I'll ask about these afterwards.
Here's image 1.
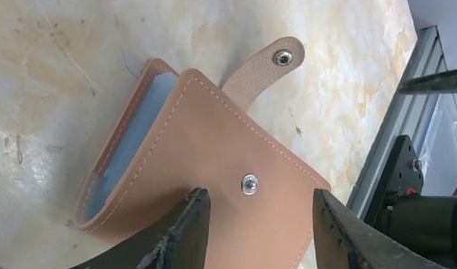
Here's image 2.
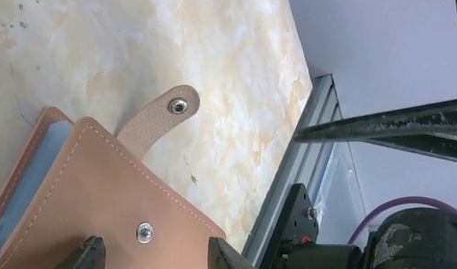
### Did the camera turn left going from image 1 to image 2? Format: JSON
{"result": "no"}

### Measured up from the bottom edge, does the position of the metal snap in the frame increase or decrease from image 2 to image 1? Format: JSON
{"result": "increase"}

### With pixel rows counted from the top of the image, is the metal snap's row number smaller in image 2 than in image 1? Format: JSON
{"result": "no"}

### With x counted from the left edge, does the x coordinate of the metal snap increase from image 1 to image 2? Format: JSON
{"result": "no"}

